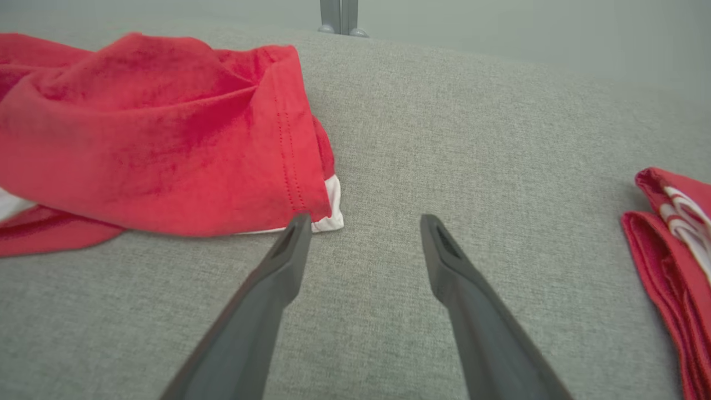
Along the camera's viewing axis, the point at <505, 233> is 15.9cm out.
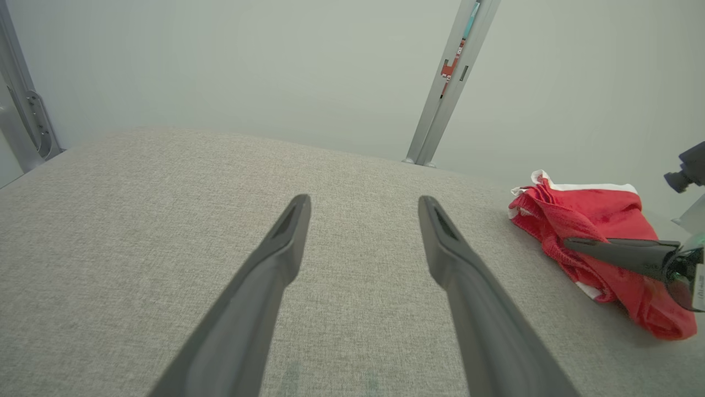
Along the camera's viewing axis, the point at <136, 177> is 27.2cm out.
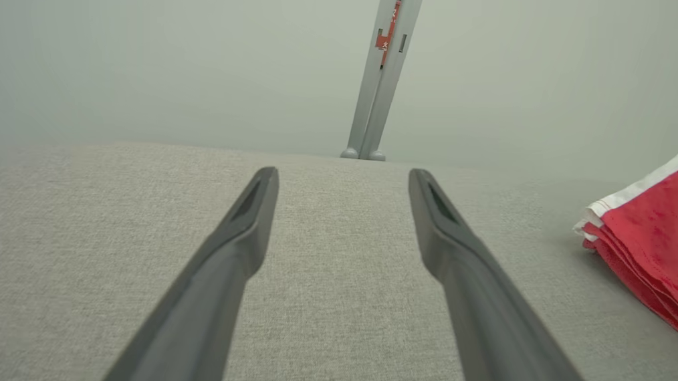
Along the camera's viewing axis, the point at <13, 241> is 21.8cm out.
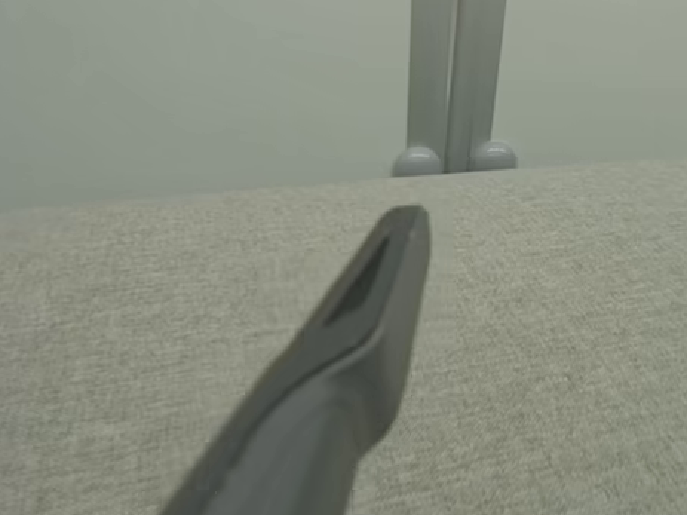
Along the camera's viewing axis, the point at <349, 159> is 60.4cm out.
